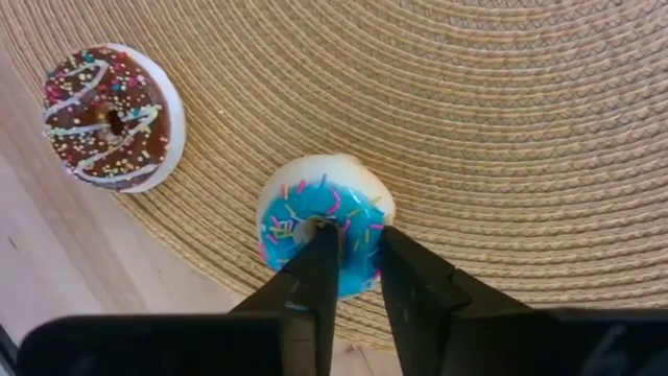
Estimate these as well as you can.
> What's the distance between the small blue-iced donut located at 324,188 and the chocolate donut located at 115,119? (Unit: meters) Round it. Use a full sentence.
The segment joining the small blue-iced donut located at 324,188 and the chocolate donut located at 115,119 has a length of 0.07 meters.
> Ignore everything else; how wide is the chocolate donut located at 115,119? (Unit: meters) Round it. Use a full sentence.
To grasp the chocolate donut located at 115,119, the gripper must open about 0.05 meters.
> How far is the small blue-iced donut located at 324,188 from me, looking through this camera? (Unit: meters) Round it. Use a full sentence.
The depth of the small blue-iced donut located at 324,188 is 0.10 meters.
